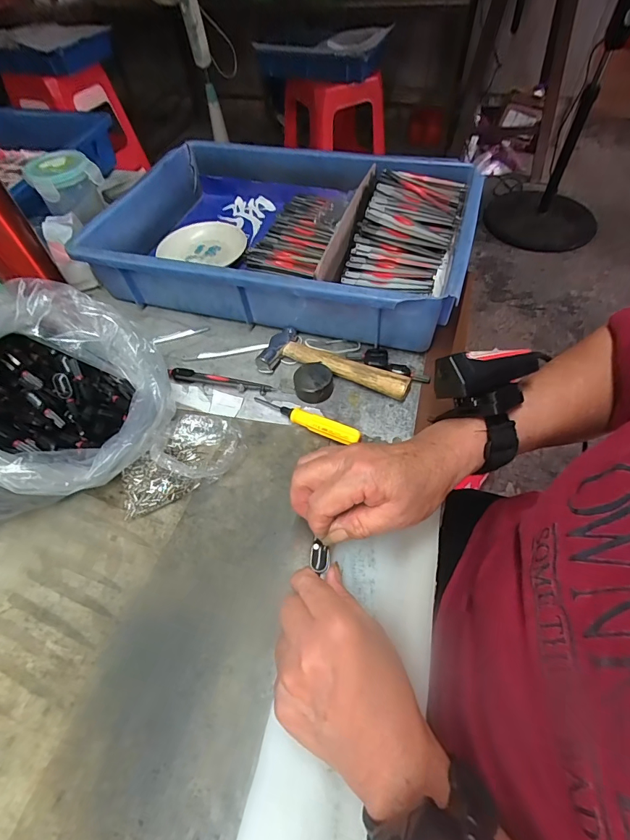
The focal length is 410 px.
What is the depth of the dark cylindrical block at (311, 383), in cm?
41.1
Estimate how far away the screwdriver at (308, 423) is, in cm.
38.6
